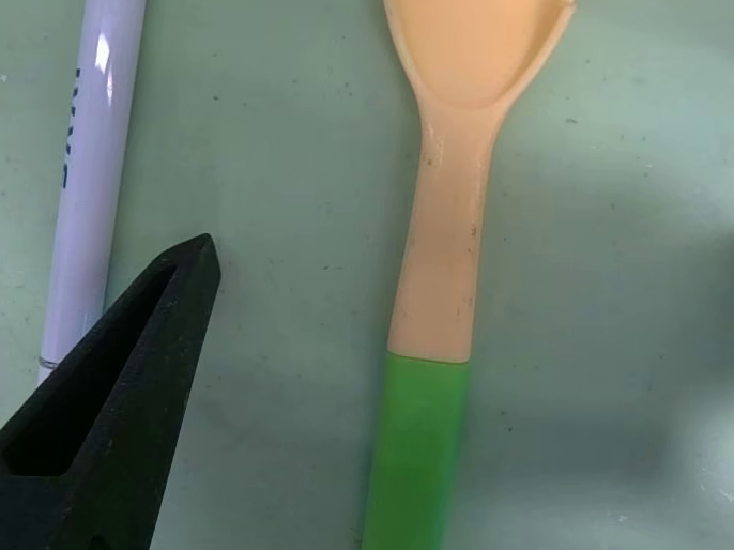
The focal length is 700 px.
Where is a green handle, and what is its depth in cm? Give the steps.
Pixel: (425, 383)
Opposite edges: (367, 508), (445, 518)
Size in pixels = √((445 − 367)² + (518 − 508)²) = 79 px
Actual size ≈ 1.4 cm
Distance = focal length × actual size ÷ size in pixels = 700 × 1.4 ÷ 79 = 12.4 cm
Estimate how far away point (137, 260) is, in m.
0.120
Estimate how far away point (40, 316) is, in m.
0.120
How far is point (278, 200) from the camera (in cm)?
11.7
